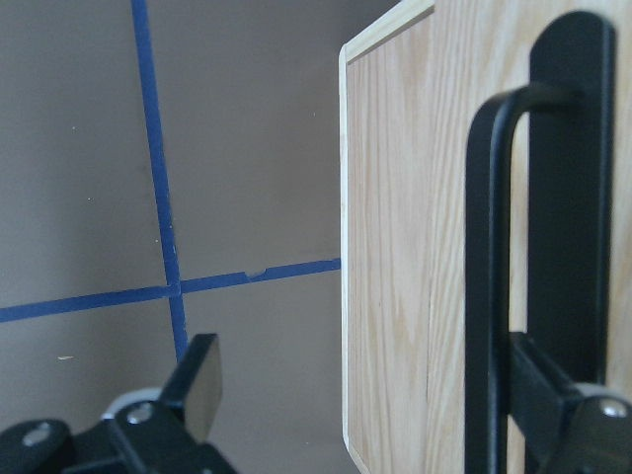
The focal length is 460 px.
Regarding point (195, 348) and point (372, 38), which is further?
point (372, 38)

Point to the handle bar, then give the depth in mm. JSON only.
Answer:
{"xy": [484, 248], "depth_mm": 135}

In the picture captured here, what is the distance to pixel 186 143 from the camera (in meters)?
0.331

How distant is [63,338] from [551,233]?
1.047 feet

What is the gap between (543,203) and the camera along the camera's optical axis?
6.11 inches

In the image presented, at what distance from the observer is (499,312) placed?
0.437ft

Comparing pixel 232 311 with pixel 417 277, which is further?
pixel 232 311

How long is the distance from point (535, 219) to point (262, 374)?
0.897ft

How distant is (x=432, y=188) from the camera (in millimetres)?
240

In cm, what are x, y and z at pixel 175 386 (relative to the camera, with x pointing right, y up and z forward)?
(-3.7, -3.7, 11.4)

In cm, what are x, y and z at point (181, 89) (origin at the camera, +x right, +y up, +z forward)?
(-10.0, 10.3, 32.4)

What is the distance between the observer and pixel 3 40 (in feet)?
0.948

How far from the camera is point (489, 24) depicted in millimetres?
188

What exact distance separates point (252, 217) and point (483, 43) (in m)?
0.211

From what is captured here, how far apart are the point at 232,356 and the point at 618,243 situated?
292 mm

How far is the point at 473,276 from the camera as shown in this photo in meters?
0.141

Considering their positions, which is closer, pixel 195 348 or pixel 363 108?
pixel 195 348

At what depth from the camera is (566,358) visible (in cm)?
15.2
